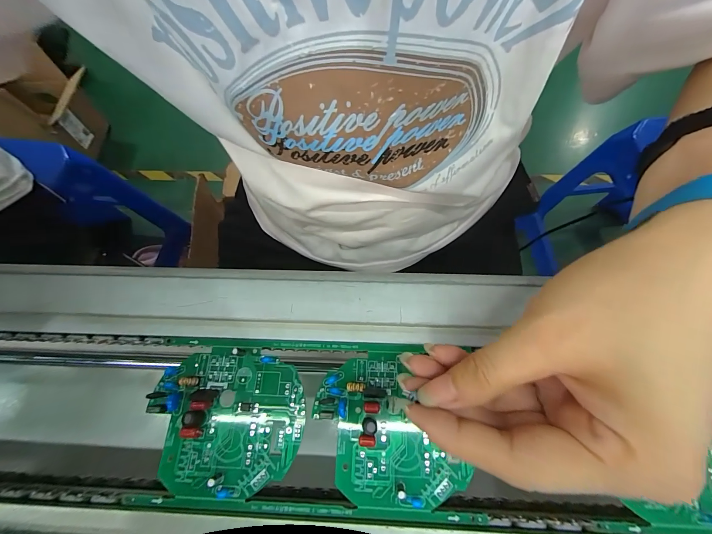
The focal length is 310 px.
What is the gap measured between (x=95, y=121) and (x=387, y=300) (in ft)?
4.92

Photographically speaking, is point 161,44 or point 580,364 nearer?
point 580,364

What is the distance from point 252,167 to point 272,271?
122 millimetres

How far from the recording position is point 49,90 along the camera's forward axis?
1.10 metres

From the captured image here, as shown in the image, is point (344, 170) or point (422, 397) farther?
point (344, 170)

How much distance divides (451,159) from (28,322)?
0.31 m

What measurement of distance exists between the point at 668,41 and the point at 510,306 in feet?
0.56

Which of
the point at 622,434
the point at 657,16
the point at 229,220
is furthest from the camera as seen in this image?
the point at 229,220

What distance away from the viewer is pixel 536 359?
0.377 feet

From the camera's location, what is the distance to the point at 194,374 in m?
0.20

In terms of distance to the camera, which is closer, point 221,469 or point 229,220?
point 221,469

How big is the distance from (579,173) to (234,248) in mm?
760

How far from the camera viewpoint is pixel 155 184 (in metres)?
1.15

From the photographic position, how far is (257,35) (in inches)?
6.01

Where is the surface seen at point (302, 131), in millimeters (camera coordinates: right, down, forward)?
(-33, -84, 189)

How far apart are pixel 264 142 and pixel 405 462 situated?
0.23 metres

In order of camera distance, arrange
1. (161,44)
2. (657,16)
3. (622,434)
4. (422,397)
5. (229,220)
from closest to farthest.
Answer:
(622,434), (422,397), (657,16), (161,44), (229,220)

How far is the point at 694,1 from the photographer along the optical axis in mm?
150

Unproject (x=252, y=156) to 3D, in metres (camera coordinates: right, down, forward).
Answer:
(-0.092, -0.099, 0.274)

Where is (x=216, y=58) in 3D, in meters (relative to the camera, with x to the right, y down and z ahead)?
(-0.072, -0.108, 0.159)

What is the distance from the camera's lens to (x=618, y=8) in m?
0.16

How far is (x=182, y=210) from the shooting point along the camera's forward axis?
44.75 inches

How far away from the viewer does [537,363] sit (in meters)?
0.12
